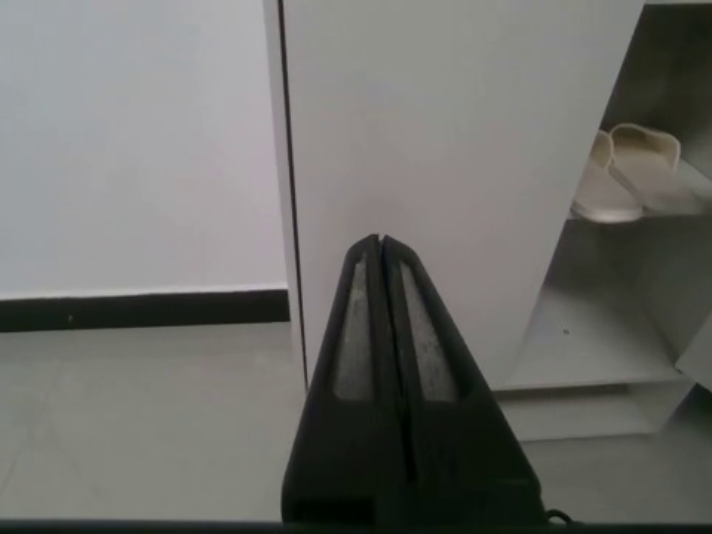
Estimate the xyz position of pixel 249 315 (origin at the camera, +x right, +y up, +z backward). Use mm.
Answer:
(-179, -81, -809)

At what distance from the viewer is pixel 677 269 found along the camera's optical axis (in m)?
0.640

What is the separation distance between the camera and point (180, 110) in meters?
0.603

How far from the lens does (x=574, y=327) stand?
678mm

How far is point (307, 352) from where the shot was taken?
0.490 metres

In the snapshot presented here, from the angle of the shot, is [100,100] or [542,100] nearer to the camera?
[542,100]

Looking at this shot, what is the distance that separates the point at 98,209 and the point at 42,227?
92mm

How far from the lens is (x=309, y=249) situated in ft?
1.339

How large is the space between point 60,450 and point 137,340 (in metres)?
0.196

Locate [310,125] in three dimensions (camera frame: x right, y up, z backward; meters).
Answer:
(-0.032, 0.099, -0.340)

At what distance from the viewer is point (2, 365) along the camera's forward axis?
29.50 inches

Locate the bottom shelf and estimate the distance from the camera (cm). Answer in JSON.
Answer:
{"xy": [595, 341], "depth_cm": 66.0}

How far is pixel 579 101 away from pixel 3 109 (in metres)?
0.641

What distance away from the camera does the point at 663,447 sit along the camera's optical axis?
2.303 ft

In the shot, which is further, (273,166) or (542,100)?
(273,166)

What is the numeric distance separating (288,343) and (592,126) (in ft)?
1.836

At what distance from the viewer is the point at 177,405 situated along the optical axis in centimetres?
70.9

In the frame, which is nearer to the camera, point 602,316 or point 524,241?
point 524,241
